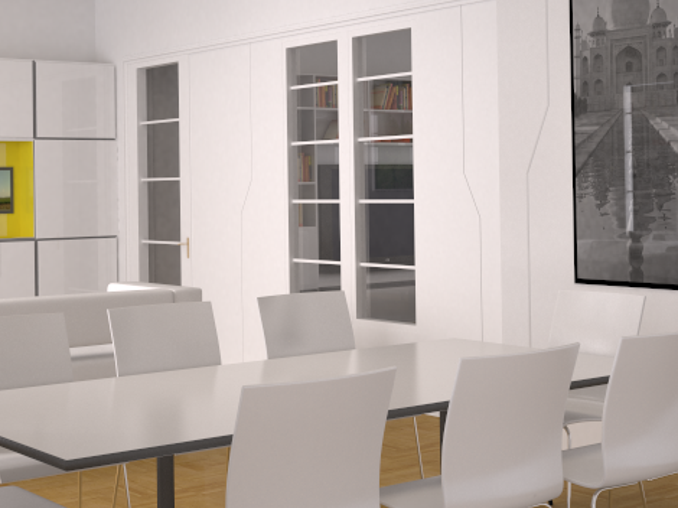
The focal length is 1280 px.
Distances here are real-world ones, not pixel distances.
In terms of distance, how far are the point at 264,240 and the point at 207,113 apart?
123 cm

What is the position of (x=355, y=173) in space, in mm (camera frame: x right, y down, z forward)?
(109, -525, 8350)

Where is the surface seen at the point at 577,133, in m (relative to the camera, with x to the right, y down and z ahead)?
(1.23, -0.62, 6.53)

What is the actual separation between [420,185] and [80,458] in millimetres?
4760

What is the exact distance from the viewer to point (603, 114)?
6.39 metres

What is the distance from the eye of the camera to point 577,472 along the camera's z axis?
4.17 meters

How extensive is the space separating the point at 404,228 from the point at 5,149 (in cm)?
422

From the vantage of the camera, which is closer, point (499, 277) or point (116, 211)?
point (499, 277)

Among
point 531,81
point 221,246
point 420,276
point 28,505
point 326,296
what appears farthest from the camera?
point 221,246

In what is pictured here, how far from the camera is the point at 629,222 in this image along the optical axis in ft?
20.6

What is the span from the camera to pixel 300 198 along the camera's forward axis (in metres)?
8.91

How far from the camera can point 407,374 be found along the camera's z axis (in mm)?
4611

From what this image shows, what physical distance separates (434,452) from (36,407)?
3.12m

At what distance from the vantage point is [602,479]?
400 cm

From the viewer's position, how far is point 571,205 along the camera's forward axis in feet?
21.7

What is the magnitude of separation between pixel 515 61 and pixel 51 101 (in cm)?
500

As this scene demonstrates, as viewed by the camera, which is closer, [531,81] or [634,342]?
[634,342]

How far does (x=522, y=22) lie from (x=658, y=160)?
1.19 metres

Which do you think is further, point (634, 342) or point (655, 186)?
point (655, 186)

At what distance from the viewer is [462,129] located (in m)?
7.49

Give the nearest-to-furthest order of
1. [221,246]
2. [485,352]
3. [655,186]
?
[485,352], [655,186], [221,246]

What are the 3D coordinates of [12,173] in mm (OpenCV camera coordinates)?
(-2728, -673, 10724)

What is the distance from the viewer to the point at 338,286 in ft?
28.2
